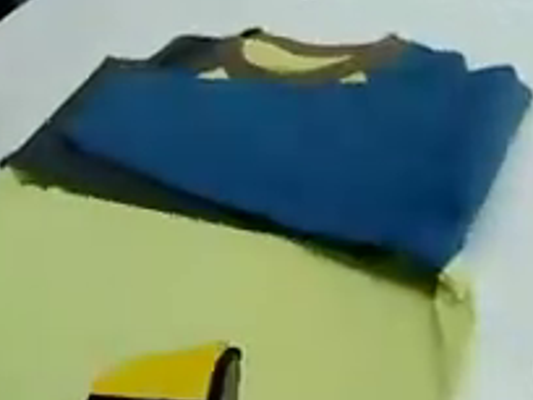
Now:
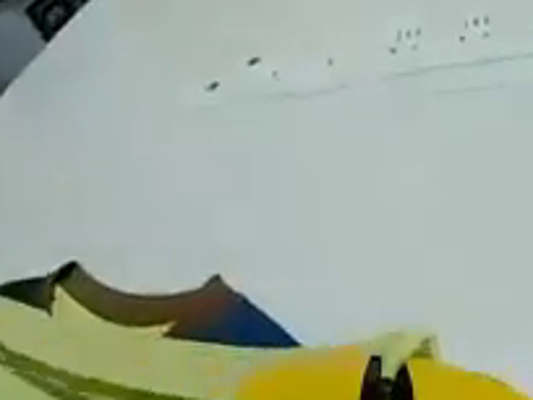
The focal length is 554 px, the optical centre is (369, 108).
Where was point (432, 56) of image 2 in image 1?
[480, 5]
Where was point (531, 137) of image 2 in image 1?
out of view
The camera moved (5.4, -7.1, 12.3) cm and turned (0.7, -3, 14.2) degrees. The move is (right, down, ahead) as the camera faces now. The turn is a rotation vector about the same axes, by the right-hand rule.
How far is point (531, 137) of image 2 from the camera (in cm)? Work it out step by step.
Same point in image 1: out of view, so can't triangulate
Depth ~ 23.5 cm
